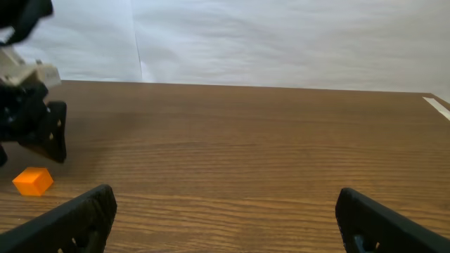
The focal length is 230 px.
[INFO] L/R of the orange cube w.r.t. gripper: Left
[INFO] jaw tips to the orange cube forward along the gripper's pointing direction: 148mm
